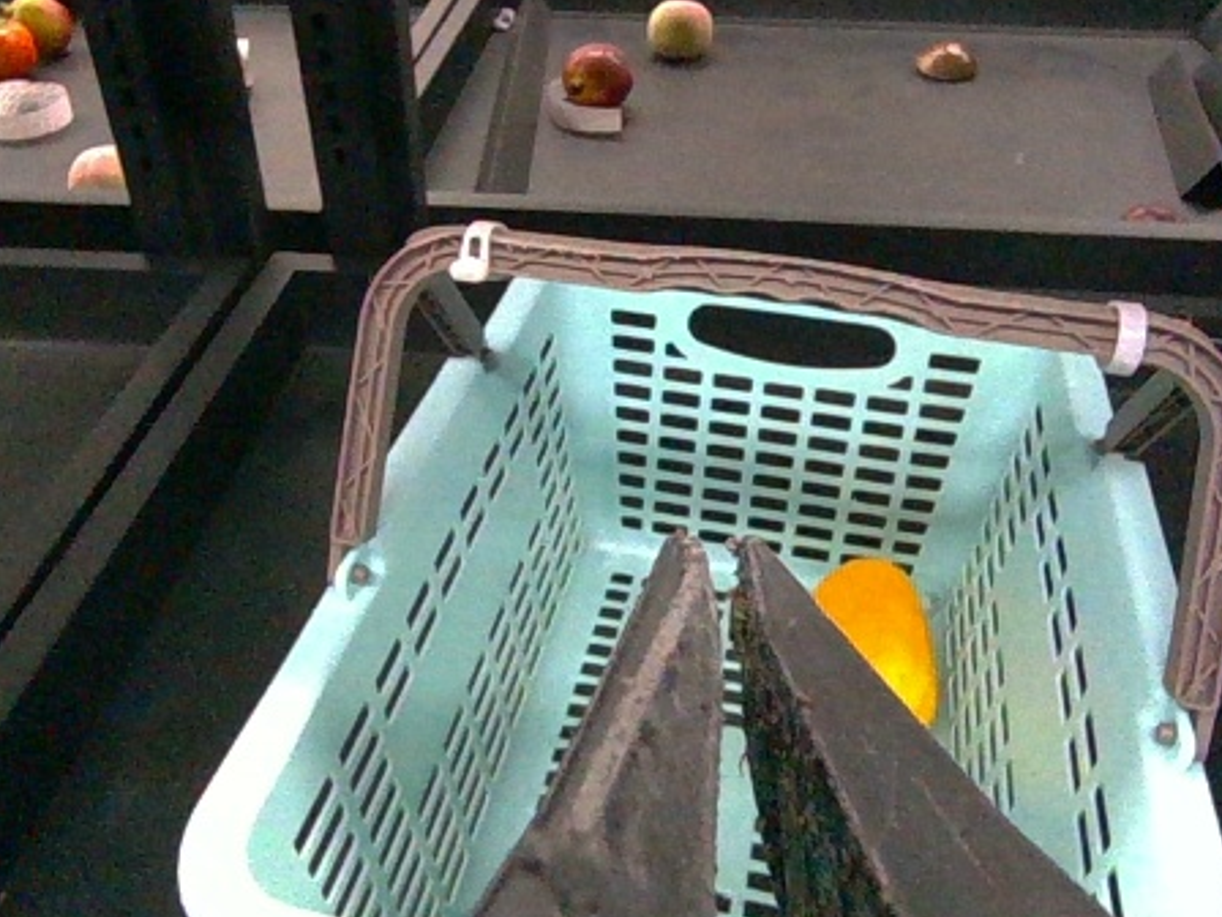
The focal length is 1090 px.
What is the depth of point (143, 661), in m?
0.59
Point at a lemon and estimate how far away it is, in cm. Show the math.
Position in the image: (885, 629)
Endpoints: (844, 564), (940, 680)
Apparent span = √((940 - 844)² + (680 - 564)²) = 151 px
Physical span ≈ 7.3 cm
Depth = focal length · physical span / apparent span = 1090 · 7.3 / 151 = 52.7 cm
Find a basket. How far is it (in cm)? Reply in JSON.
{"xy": [549, 489], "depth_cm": 57.4}
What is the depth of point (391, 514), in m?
0.40
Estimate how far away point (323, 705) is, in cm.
35.1
